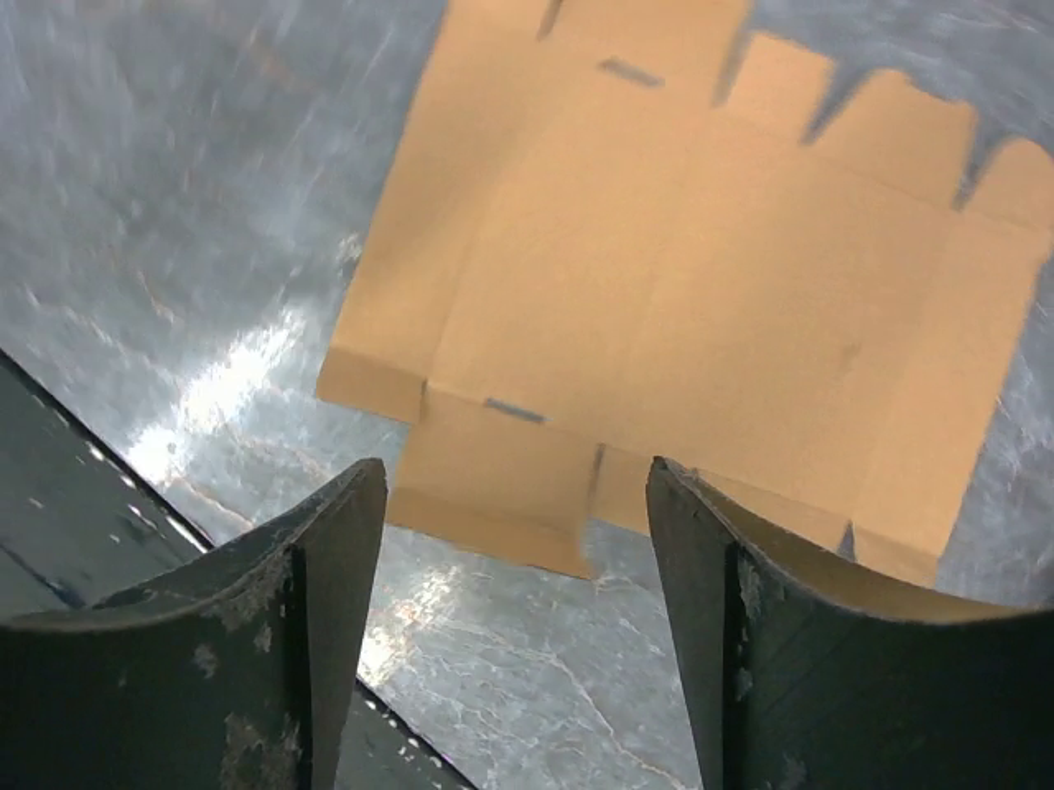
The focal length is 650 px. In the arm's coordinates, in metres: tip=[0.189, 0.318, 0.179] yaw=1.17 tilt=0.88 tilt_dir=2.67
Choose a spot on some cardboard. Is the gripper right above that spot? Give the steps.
Cardboard: at (616, 272)
Spot straight below the gripper: (488, 433)
Offset right in the picture ≈ 0.065 m
Offset up in the picture ≈ 0.078 m
Picture right, in the arm's axes = (cos(yaw), sin(yaw)) = (cos(1.17), sin(1.17)) = (0.390, 0.921)
Picture up, in the arm's axes = (-sin(yaw), cos(yaw)) = (-0.921, 0.390)
Move = offset right × picture right + offset up × picture up = 0.065 × (0.390, 0.921) + 0.078 × (-0.921, 0.390) = (-0.046, 0.090) m
Target = tip + move = (0.189, 0.318) + (-0.046, 0.090) = (0.143, 0.408) m
Distance to move = √((-0.046)² + 0.090²) = 0.101 m
Lined up (within 0.02 m)? 0.101 ≥ 0.02, so no
